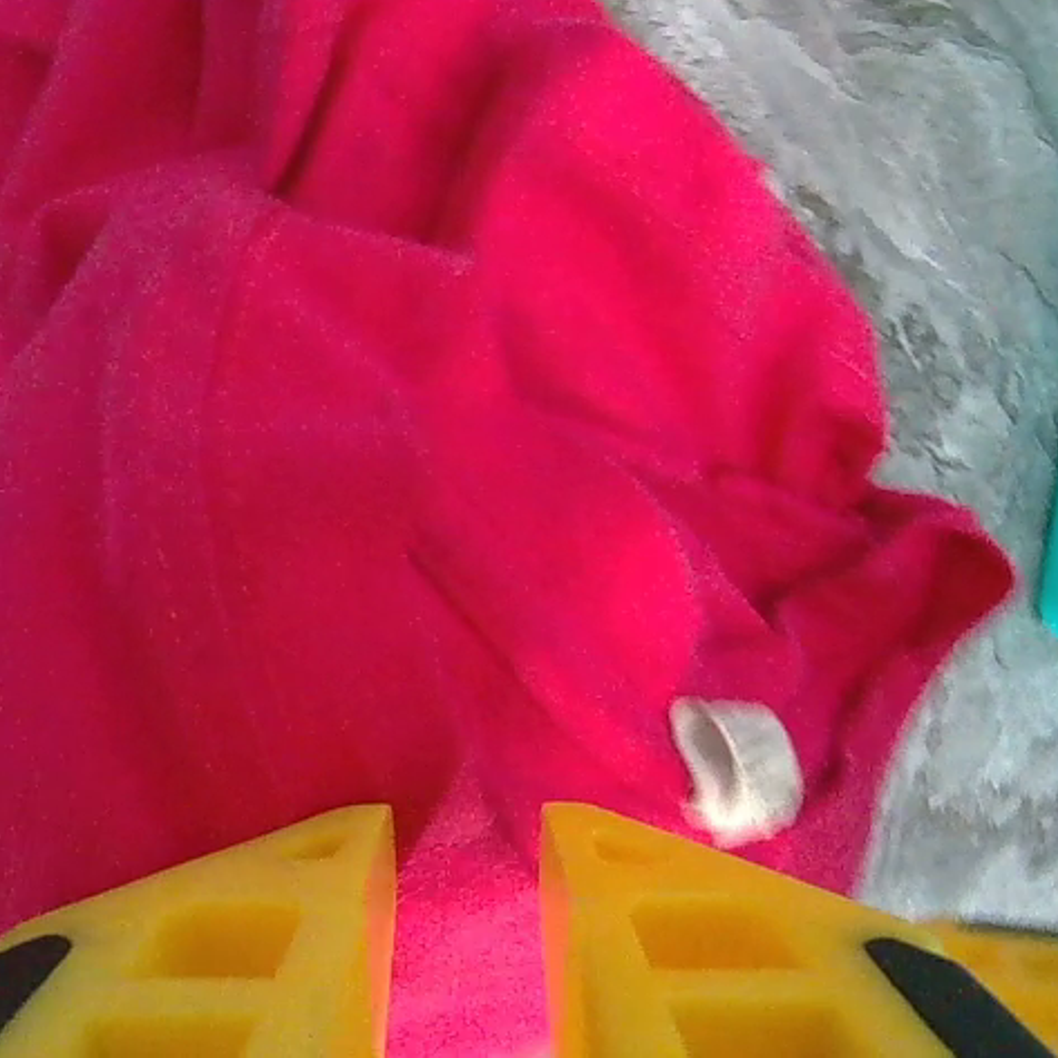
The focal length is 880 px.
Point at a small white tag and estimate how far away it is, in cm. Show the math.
Position in the image: (734, 743)
Endpoints: (728, 702), (751, 839)
Span in the image = sqrt((751 - 728)**2 + (839 - 702)**2) = 139 px
True span ~ 2.0 cm
Distance = focal length * true span / span in the image = 880 * 2.0 / 139 = 12.7 cm
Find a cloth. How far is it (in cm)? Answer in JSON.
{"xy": [345, 403], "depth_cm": 9.7}
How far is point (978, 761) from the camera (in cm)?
35.4
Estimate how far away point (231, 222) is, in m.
0.098
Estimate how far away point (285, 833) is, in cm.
8.1
